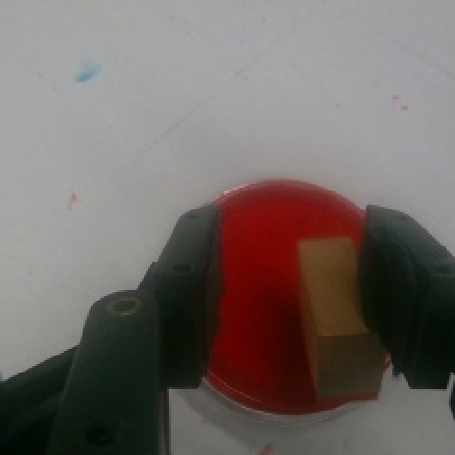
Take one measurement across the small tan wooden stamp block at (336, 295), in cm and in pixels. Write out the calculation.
Real size ≈ 4.5 cm
Edge pixels: (327, 237), (353, 400)
Size in the image = √((353 − 327)² + (400 − 237)²) = 165 px
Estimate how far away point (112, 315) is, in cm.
6.9
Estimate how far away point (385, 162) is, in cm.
17.4
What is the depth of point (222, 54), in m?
0.19
